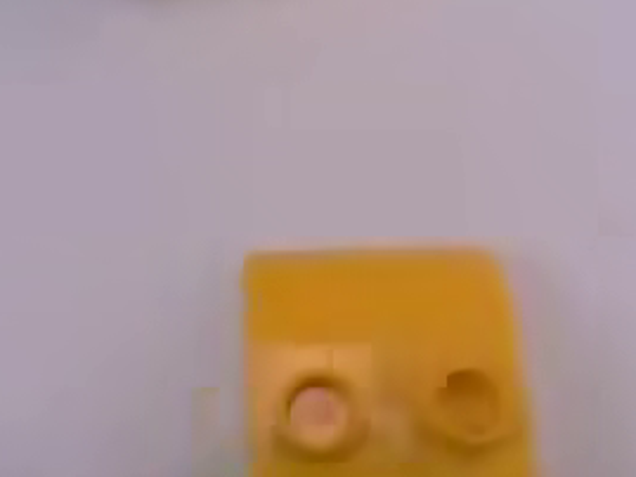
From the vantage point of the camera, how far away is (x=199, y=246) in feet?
0.43

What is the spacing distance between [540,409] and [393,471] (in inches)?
1.44

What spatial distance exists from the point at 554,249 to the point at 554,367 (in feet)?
0.06

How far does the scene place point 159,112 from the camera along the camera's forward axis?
0.447ft

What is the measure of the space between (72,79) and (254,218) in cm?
3.5

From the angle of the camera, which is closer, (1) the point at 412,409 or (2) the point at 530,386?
(1) the point at 412,409

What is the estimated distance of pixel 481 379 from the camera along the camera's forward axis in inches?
3.98

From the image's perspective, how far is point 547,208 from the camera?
135 millimetres

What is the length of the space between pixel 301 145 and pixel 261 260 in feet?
0.10

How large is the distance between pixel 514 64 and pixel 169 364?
6.8cm

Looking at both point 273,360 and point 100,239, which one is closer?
point 273,360

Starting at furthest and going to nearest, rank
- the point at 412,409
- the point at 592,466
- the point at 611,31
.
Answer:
1. the point at 611,31
2. the point at 592,466
3. the point at 412,409

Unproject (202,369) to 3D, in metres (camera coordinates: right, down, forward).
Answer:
(-0.016, 0.018, 0.125)

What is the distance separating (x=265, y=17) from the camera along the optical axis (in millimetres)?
142

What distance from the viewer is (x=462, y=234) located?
0.13m

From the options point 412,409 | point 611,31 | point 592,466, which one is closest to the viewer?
point 412,409

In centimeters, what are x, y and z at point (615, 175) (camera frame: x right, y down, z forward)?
(4.4, -0.9, 13.7)

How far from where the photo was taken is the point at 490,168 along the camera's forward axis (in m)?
0.14

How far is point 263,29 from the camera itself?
0.464 ft

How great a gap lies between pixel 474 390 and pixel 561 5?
0.07 m

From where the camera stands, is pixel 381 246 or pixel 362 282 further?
pixel 381 246

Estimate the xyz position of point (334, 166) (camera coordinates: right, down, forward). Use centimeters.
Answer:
(0.2, -1.1, 13.5)

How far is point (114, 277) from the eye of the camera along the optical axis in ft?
0.42
